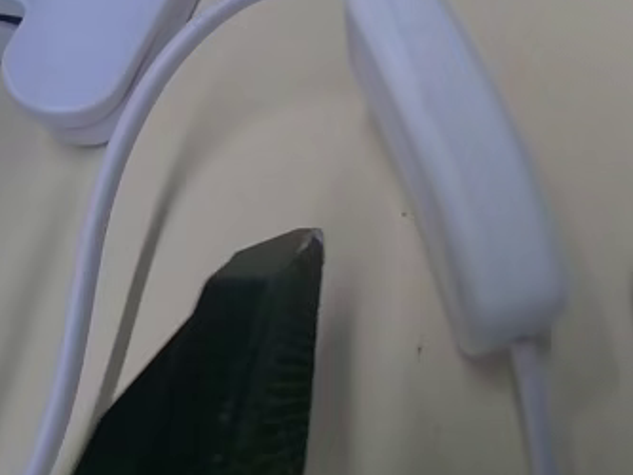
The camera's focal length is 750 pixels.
> How far is the switch near 455,187 from me, looking through this camera?
A) 0.16 m
B) 0.10 m
B
> Is point 603,428 farther from the camera than point 132,289?
A) Yes
B) No
B
> For my depth test, please say which of point 284,392 and point 50,192 is the farther object.
A) point 284,392
B) point 50,192
B
> What is the distance between the switch near 455,187 and point 132,289, measured point to point?
A) 0.15 m
B) 0.08 m
C) 0.28 m
D) 0.04 m
B
> How far is point 443,462 from where the picture was taken?
A) 0.12 m
B) 0.07 m
A
